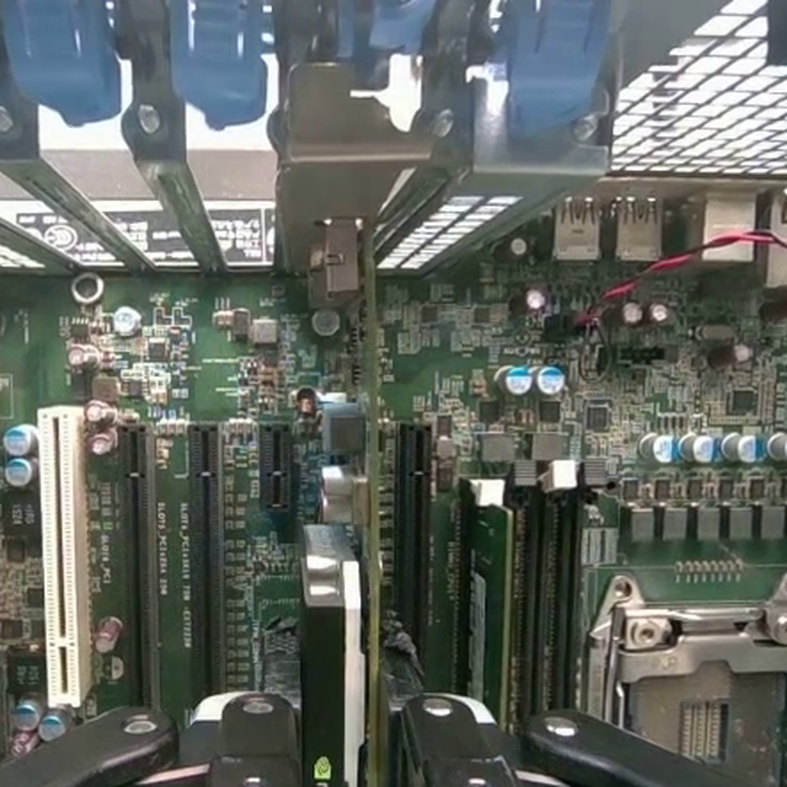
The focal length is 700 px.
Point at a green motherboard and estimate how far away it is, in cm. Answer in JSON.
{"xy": [178, 356], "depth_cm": 20.7}
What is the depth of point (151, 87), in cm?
9.3
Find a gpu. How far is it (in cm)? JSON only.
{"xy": [334, 675], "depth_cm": 12.4}
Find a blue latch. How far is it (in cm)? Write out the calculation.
Position in the image: (214, 54)
Opposite edges: (173, 66), (265, 63)
Size in pixels = √((265 - 173)² + (66 - 63)²) = 92 px
Actual size ≈ 1.2 cm
Distance = focal length × actual size / size in pixels = 700 × 1.2 / 92 = 9.1 cm
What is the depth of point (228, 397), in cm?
20.8
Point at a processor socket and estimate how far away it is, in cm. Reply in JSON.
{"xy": [700, 683], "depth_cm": 21.8}
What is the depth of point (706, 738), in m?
0.22
